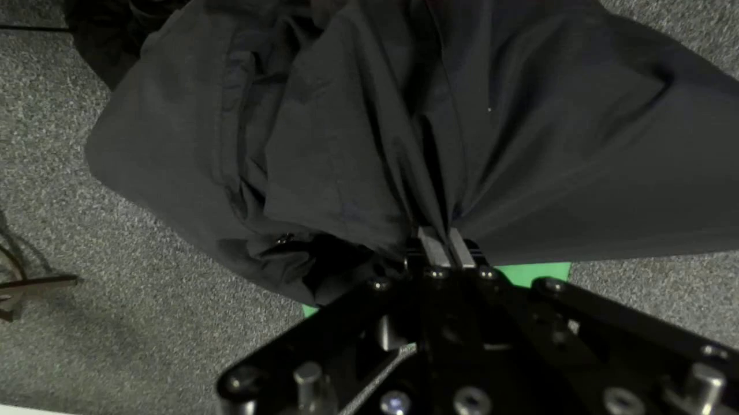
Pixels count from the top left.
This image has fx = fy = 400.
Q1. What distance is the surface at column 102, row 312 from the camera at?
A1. about 137.0cm

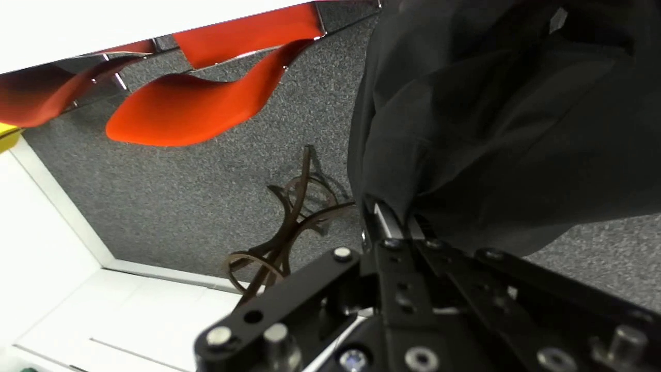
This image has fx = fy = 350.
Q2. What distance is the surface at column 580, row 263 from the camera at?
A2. about 140.3cm

